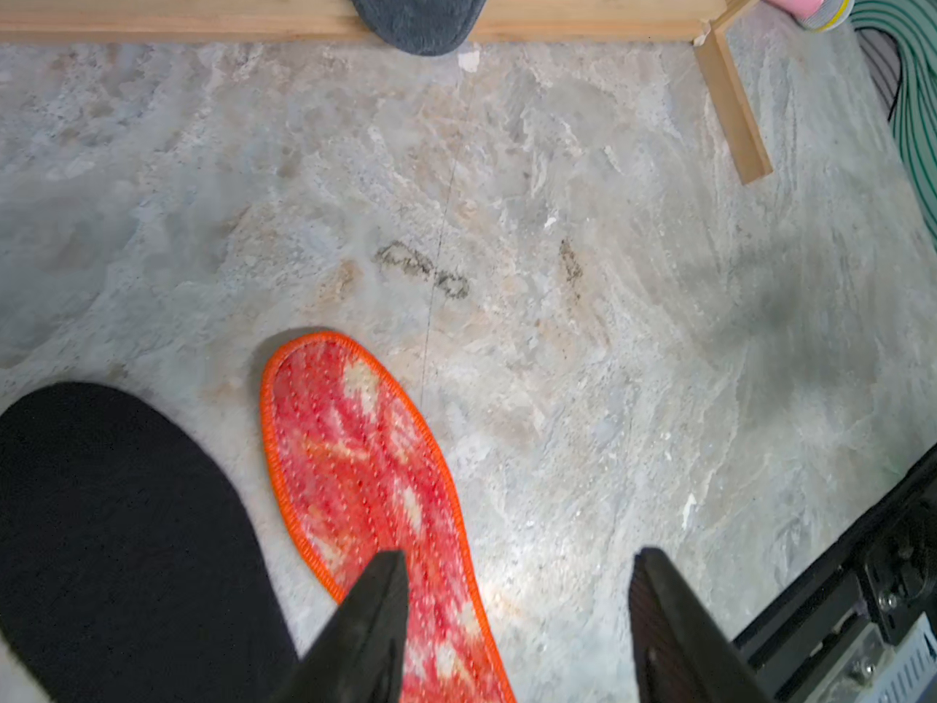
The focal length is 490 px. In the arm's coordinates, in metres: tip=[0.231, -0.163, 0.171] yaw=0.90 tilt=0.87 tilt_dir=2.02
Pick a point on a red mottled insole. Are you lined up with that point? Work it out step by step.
Red mottled insole: pixel (361, 477)
Going straight down, the gripper lands at: (360, 499)
Error right in the image ~ 0.000 m
Error up in the image ~ 0.009 m
Image right, in the arm's axes = (cos(yaw), sin(yaw)) = (cos(0.90), sin(0.90)) = (0.622, 0.783)
Image up, in the arm's axes = (-sin(yaw), cos(yaw)) = (-0.783, 0.622)
Move = error right * image right + error up * image up = 0.000 * (0.622, 0.783) + 0.009 * (-0.783, 0.622) = (-0.007, 0.006) m
New position = tip + move = (0.231, -0.163) + (-0.007, 0.006) = (0.224, -0.157) m
Distance to move = sqrt((-0.007)**2 + 0.006**2) = 0.009 m
Lined up (within 0.02 m)? 0.009 < 0.02, so yes
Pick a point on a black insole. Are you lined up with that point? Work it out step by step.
Black insole: pixel (123, 571)
Going straight down, the gripper lands at: (360, 499)
Error right in the image ~ -0.088 m
Error up in the image ~ -0.021 m
Image right, in the arm's axes = (cos(yaw), sin(yaw)) = (cos(0.90), sin(0.90)) = (0.622, 0.783)
Image up, in the arm's axes = (-sin(yaw), cos(yaw)) = (-0.783, 0.622)
Move = error right * image right + error up * image up = -0.088 * (0.622, 0.783) + (-0.021) * (-0.783, 0.622) = (-0.038, -0.082) m
New position = tip + move = (0.231, -0.163) + (-0.038, -0.082) = (0.193, -0.245) m
Distance to move = sqrt((-0.038)**2 + (-0.082)**2) = 0.090 m
Lined up (within 0.02 m)? 0.090 >= 0.02, so no
